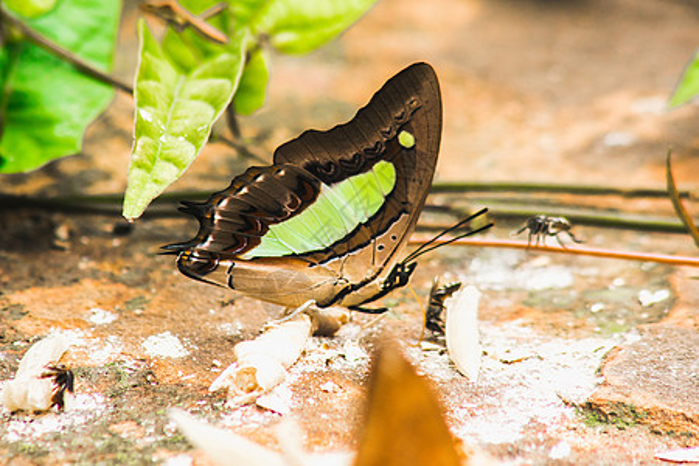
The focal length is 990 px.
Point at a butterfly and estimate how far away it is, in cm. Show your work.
Pixel: (326, 205)
Opposite edges: (215, 283), (438, 121)
Size in the image = √((438 - 215)² + (283 - 121)²) = 276 px
True size ≈ 5.6 cm
Depth = focal length × true size / size in the image = 990 × 5.6 / 276 = 20.1 cm
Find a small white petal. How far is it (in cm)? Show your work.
Pixel: (463, 331)
Opposite edges: (462, 289), (471, 381)
Size in the image = √((471 - 462)² + (381 - 289)²) = 92 px
True size ≈ 1.9 cm
Depth = focal length × true size / size in the image = 990 × 1.9 / 92 = 20.4 cm
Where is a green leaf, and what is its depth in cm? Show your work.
Pixel: (176, 107)
Opposite edges: (129, 219), (204, 39)
Size in the image = √((204 - 129)² + (219 - 39)²) = 195 px
True size ≈ 4.1 cm
Depth = focal length × true size / size in the image = 990 × 4.1 / 195 = 20.8 cm
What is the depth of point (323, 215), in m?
0.202
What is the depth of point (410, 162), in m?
0.198
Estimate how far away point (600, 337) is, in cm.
21.3
